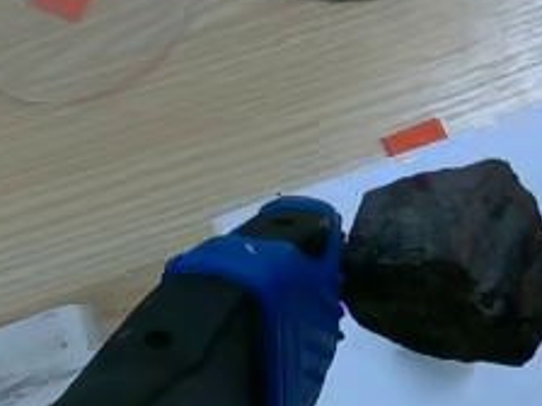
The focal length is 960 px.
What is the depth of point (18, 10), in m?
0.324
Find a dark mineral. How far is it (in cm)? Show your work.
Position in the image: (446, 257)
Opposite edges: (445, 170), (445, 358)
Apparent size = 358 - 170 = 188 px
Actual size ≈ 2.7 cm
Depth = focal length · actual size / apparent size = 960 · 2.7 / 188 = 13.8 cm
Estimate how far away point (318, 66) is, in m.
0.309
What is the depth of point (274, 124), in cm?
30.3
